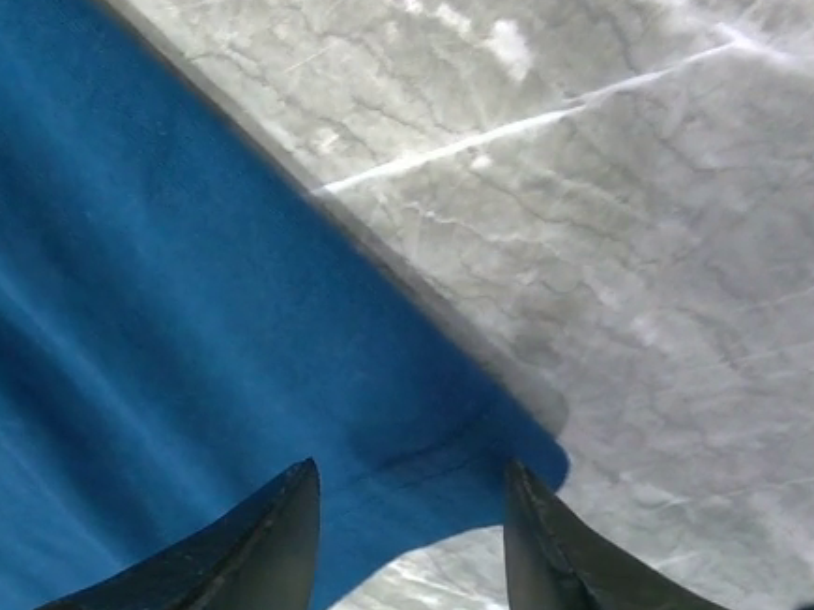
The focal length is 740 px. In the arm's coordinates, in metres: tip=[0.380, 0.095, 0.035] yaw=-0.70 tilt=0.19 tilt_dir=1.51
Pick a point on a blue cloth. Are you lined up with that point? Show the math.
Blue cloth: pixel (92, 324)
Spot straight below the gripper: (418, 423)
Gap right in the image ≈ -0.067 m
Gap up in the image ≈ 0.023 m
Image right, in the arm's axes = (cos(yaw), sin(yaw)) = (cos(-0.70), sin(-0.70)) = (0.765, -0.644)
Image up, in the arm's axes = (-sin(yaw), cos(yaw)) = (0.644, 0.765)
Move = gap right * image right + gap up * image up = -0.067 * (0.765, -0.644) + 0.023 * (0.644, 0.765) = (-0.036, 0.061) m
Target = tip + move = (0.380, 0.095) + (-0.036, 0.061) = (0.344, 0.156) m
Length of the move = sqrt((-0.036)^2 + 0.061^2) = 0.071 m
Lined up (within 0.02 m)? 0.071 >= 0.02, so no
